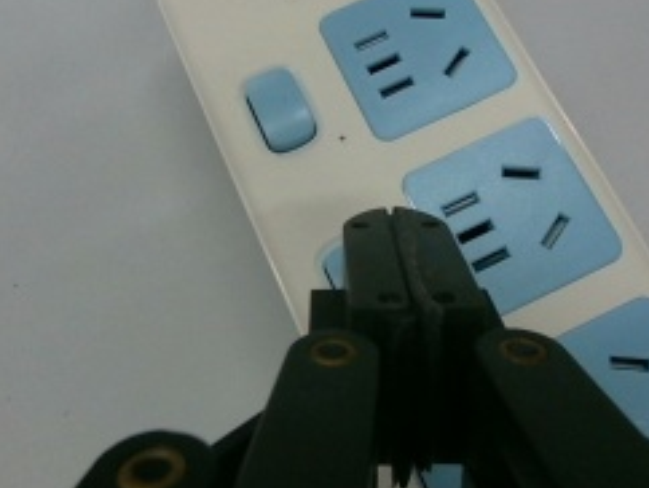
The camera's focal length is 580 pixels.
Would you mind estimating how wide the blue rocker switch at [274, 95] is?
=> 1 centimeter
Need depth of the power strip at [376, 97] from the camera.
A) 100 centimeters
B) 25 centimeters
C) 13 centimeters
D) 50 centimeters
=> C
